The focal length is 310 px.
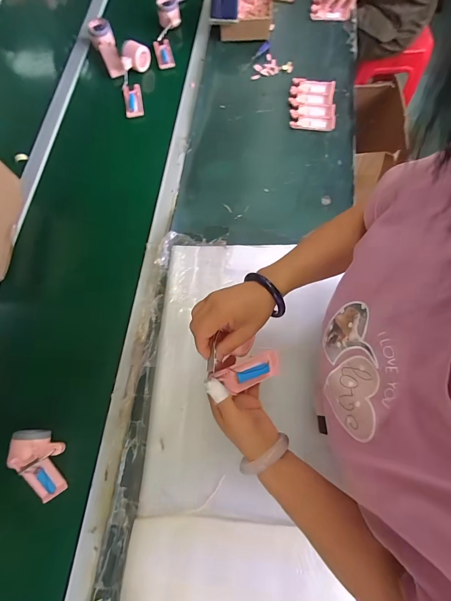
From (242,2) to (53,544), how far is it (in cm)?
147.3

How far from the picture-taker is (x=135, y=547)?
0.49 meters

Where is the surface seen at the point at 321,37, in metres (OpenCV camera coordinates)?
(0.272, -0.745, 0.869)

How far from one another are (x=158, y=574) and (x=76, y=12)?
5.062 feet

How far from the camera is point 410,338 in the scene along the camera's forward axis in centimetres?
26.0

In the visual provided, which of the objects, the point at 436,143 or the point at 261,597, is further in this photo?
the point at 436,143

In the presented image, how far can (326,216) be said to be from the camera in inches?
26.89

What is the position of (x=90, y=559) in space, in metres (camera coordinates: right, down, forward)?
(-0.217, 0.418, 0.495)

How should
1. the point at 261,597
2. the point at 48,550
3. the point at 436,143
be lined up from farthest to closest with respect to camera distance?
the point at 436,143 > the point at 48,550 > the point at 261,597

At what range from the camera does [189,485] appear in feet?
1.70

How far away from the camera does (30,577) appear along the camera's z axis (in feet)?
2.04

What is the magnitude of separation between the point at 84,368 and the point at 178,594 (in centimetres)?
69.3

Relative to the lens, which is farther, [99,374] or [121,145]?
[99,374]

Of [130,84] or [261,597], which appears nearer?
[261,597]

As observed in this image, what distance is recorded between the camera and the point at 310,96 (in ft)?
2.61

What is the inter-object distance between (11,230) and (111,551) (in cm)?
65.2

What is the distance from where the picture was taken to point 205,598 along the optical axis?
462 mm

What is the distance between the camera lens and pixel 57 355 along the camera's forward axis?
3.161 ft

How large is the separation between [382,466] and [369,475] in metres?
0.02

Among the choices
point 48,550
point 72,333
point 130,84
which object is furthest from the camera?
point 72,333

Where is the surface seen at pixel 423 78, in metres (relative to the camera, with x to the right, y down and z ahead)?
(0.864, -0.971, 1.339)

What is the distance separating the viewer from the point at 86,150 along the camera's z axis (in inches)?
32.58

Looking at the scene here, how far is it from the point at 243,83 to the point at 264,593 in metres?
1.08
